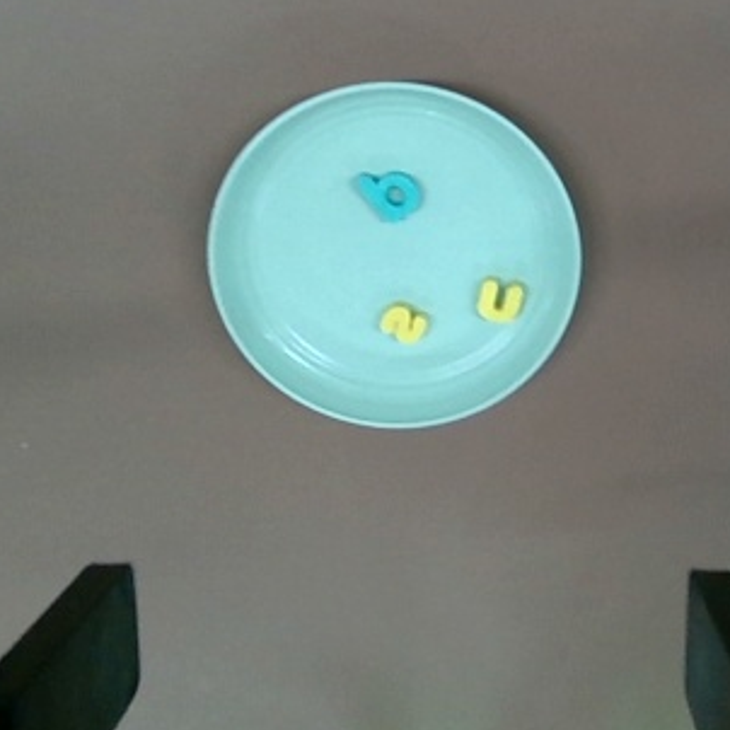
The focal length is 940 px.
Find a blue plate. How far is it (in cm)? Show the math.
Position in the image: (397, 252)
Opposite edges: (209, 255), (581, 255)
Apparent span = 581 - 209 = 372 px
Real span ≈ 19.8 cm
Distance from the camera = focal length * real span / apparent span = 940 * 19.8 / 372 = 50.0 cm
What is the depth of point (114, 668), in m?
0.14
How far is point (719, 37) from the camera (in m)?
0.48
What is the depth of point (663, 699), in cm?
64.6
